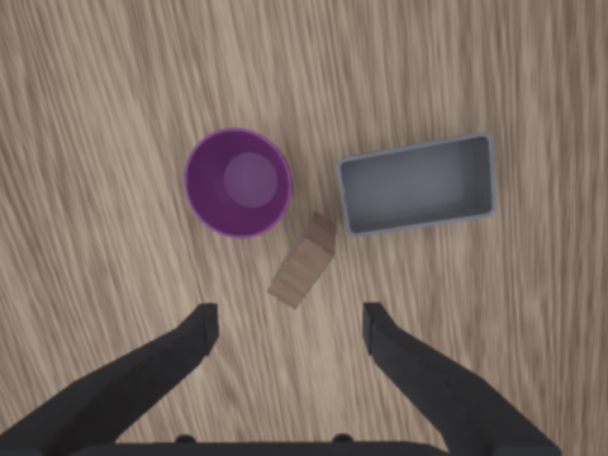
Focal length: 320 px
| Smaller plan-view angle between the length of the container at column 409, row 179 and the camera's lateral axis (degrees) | 11 |
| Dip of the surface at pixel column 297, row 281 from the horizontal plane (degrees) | 0 |
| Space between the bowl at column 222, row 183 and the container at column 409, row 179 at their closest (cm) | 3.4 |
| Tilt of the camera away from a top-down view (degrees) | 15 |
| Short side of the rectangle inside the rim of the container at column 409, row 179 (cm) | 5.6 |
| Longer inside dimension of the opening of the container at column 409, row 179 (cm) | 10.6 |
